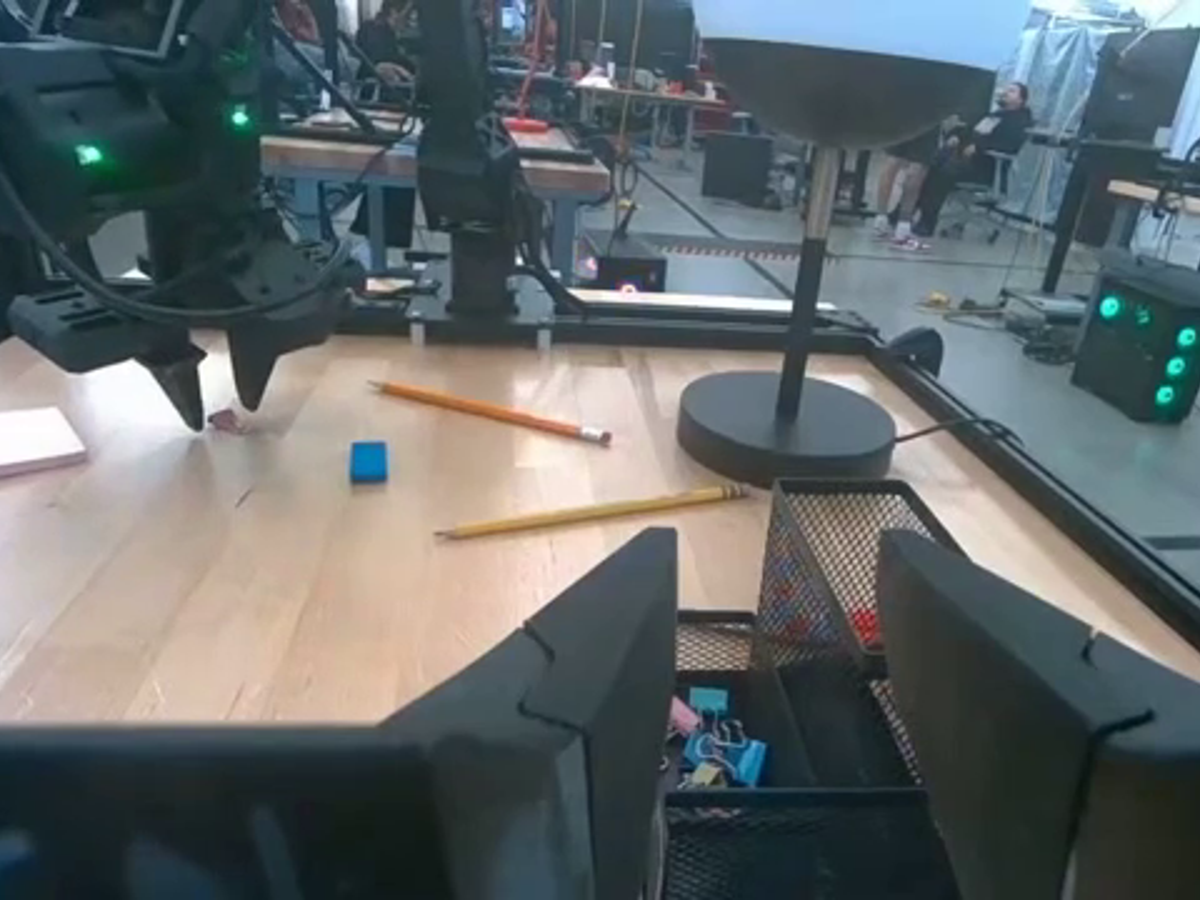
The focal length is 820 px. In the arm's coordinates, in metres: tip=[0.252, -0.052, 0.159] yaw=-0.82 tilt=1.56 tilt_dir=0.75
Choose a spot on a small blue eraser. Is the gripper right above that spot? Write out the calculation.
Small blue eraser: at (366, 461)
Spot straight below the gripper: below the image
Offset right in the image ~ -0.185 m
Offset up in the image ~ 0.350 m
Image right, in the arm's axes = (cos(yaw), sin(yaw)) = (cos(-0.82), sin(-0.82)) = (0.682, -0.731)
Image up, in the arm's axes = (-sin(yaw), cos(yaw)) = (0.731, 0.682)
Move = offset right * image right + offset up * image up = -0.185 * (0.682, -0.731) + 0.350 * (0.731, 0.682) = (0.130, 0.374) m
New position = tip + move = (0.252, -0.052) + (0.130, 0.374) = (0.382, 0.322) m
Distance to move = sqrt(0.130**2 + 0.374**2) = 0.396 m
Lined up (within 0.02 m)? 0.396 >= 0.02, so no
